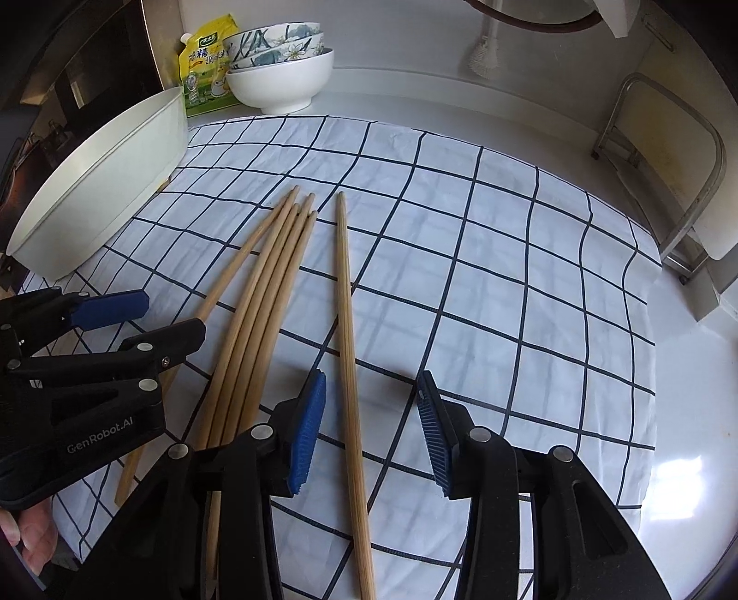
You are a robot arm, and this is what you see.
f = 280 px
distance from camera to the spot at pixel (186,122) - 7.9 inches.
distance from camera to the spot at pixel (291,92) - 8.9 inches.
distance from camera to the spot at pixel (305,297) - 5.6 inches.
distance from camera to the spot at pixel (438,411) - 3.5 inches.
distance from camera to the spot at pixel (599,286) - 5.8 inches.
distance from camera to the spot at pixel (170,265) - 6.0 inches.
